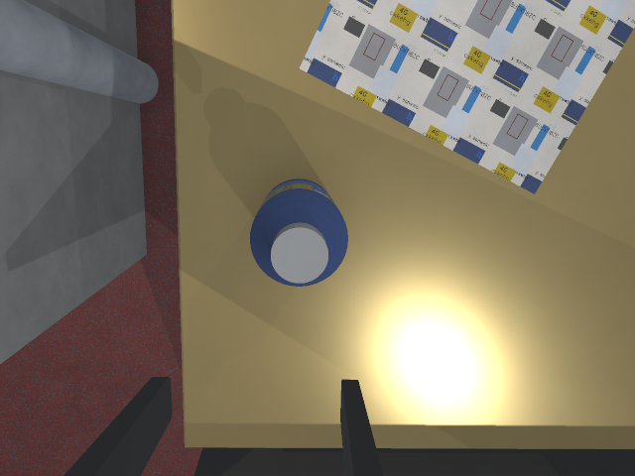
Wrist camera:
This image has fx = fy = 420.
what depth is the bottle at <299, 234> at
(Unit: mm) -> 217 mm or so.
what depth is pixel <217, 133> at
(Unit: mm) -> 319 mm or so.
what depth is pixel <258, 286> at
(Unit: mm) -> 347 mm or so.
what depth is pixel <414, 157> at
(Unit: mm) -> 330 mm or so.
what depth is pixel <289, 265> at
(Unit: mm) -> 221 mm or so.
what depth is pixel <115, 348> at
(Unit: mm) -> 1076 mm or so.
